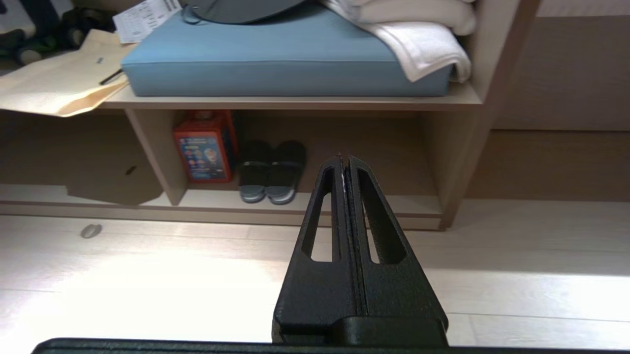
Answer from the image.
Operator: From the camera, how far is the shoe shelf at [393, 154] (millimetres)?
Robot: 1100 mm
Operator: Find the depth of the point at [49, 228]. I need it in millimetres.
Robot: 1003 mm
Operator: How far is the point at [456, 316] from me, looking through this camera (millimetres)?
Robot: 771 mm
